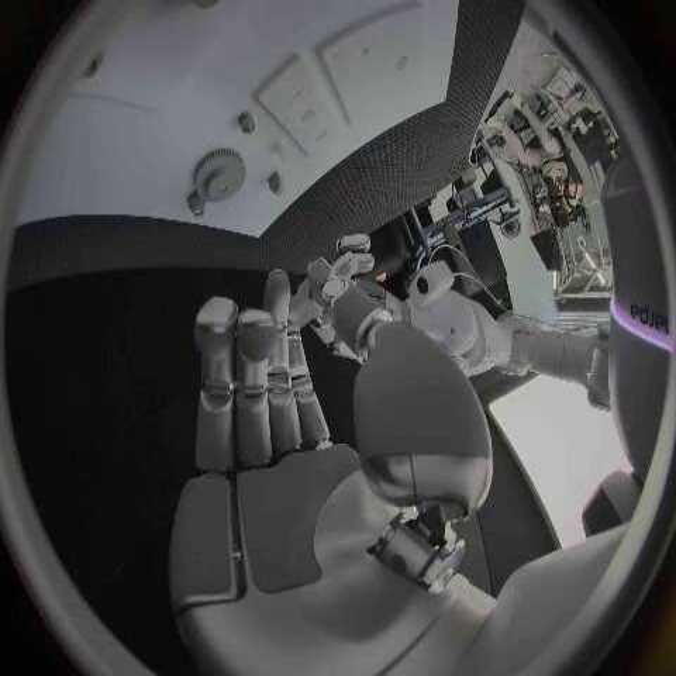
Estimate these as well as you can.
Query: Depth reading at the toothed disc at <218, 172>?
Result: The camera is 0.158m from the toothed disc at <218, 172>.
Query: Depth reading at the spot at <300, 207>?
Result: The camera is 0.334m from the spot at <300, 207>.
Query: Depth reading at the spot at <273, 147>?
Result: The camera is 0.179m from the spot at <273, 147>.
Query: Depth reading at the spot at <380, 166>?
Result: The camera is 0.308m from the spot at <380, 166>.
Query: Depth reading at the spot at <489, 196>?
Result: The camera is 0.722m from the spot at <489, 196>.
